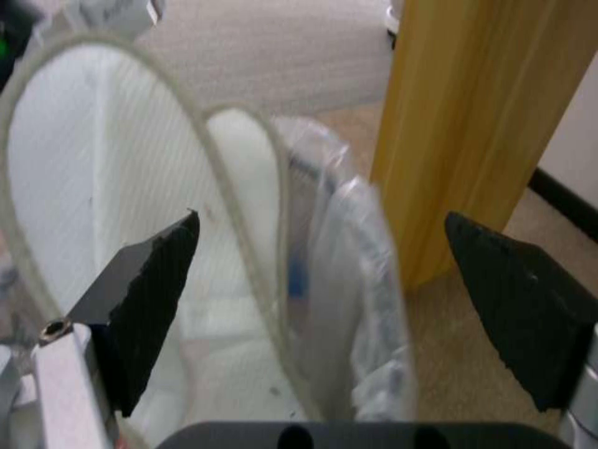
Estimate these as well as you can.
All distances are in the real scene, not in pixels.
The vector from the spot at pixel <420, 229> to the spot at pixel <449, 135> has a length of 0.126 meters.
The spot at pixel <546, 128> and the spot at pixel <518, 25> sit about 0.220 meters from each other.
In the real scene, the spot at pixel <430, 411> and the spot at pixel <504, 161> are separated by 0.326 meters, point to point.
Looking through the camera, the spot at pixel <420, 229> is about 0.478 meters away.
